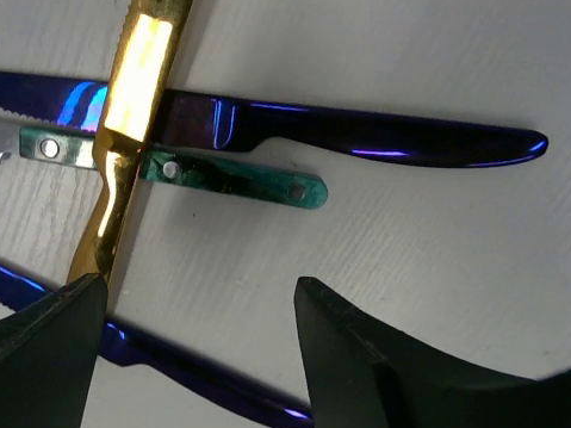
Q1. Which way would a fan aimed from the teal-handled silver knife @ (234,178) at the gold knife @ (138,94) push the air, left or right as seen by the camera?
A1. left

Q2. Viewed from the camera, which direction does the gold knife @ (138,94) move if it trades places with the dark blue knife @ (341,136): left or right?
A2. right

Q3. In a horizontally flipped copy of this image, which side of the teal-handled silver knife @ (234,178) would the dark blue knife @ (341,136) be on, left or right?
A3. left

